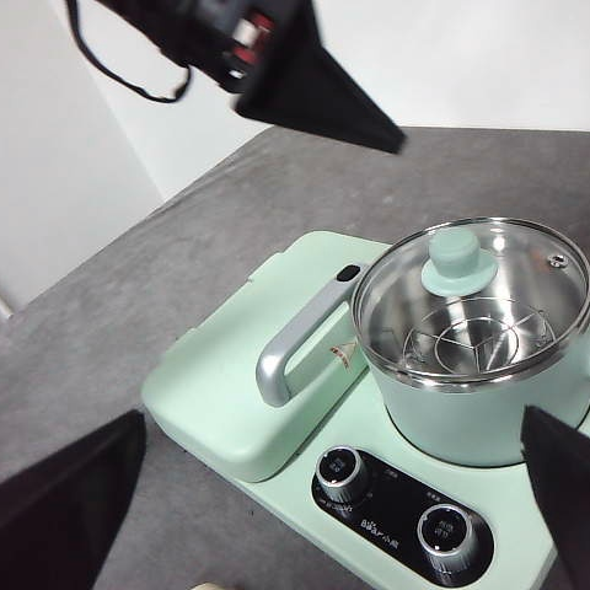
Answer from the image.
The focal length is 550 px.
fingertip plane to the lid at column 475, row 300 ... 24.5 cm.
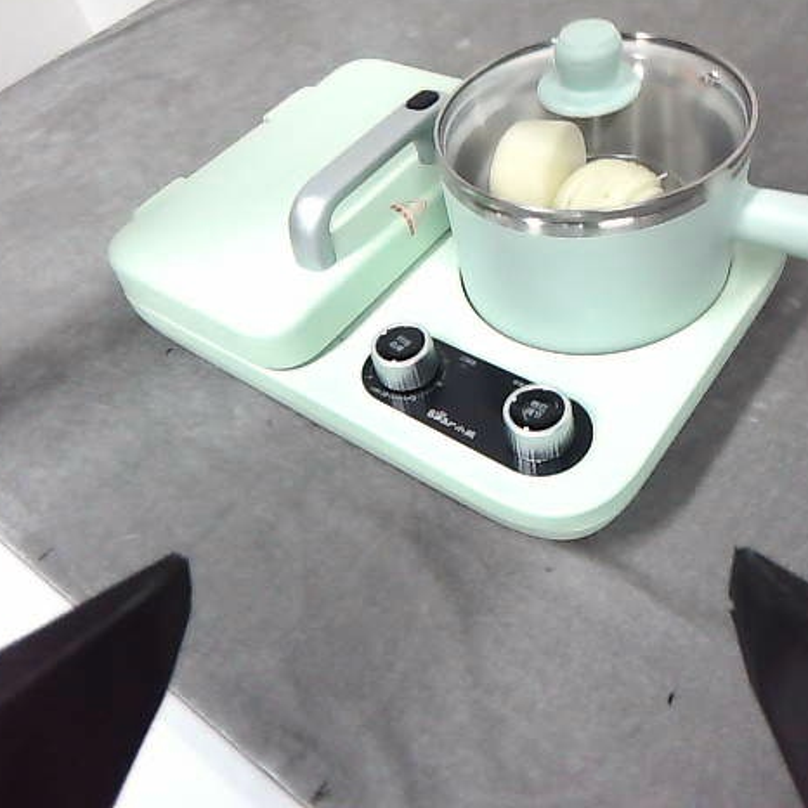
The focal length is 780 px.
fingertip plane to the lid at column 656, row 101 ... 32.5 cm.
